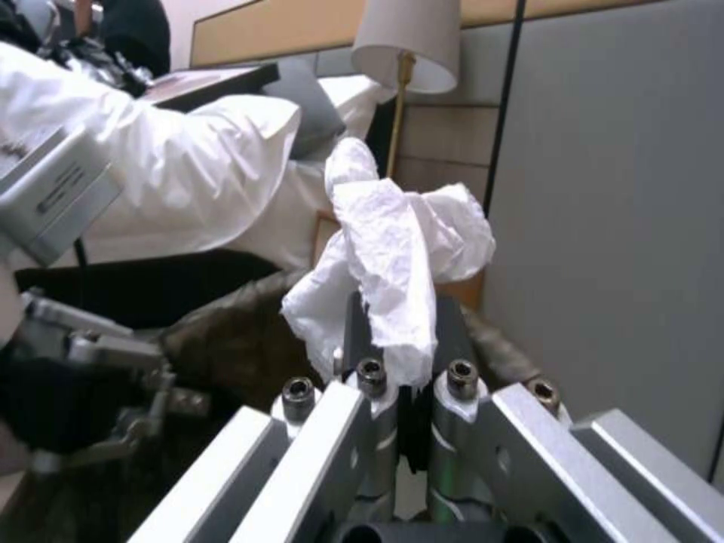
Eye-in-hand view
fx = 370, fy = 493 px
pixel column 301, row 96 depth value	99 centimeters
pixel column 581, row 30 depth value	85 centimeters
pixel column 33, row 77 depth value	58 centimeters
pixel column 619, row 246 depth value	81 centimeters
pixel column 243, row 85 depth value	88 centimeters
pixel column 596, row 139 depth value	83 centimeters
